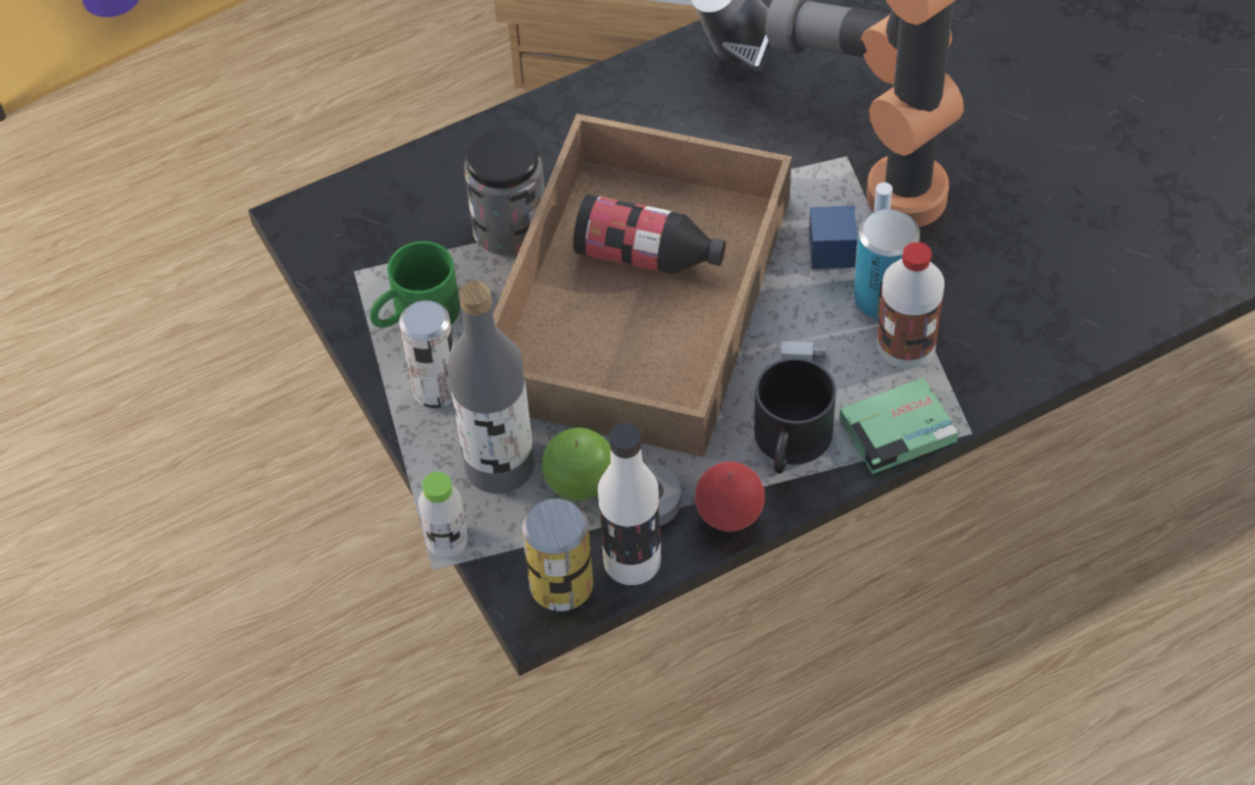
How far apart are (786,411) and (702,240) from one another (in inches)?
8.93

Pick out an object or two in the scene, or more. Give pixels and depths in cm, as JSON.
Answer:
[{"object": "mug", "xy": [419, 282], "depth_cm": 250.5}]

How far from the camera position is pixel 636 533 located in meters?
2.192

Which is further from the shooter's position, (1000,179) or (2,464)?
(2,464)

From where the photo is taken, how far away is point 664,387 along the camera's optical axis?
2.415 m

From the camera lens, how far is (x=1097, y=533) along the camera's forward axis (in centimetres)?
309.7

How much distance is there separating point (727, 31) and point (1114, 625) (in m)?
1.017

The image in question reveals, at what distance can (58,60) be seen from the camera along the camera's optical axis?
3.692m

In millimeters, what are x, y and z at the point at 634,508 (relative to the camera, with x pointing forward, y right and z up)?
(2158, 7, -115)

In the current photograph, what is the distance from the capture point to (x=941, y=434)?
234.6 cm

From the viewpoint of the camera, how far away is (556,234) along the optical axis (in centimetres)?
254.8

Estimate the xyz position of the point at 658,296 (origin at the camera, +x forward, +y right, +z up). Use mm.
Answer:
(2489, 35, 109)

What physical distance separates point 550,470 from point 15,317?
141.1 cm

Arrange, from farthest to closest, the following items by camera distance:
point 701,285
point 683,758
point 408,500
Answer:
point 408,500, point 683,758, point 701,285

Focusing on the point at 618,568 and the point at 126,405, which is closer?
the point at 618,568

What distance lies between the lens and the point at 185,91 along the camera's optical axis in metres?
3.657

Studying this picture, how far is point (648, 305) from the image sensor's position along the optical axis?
8.142 ft

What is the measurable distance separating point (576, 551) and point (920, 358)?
487 millimetres
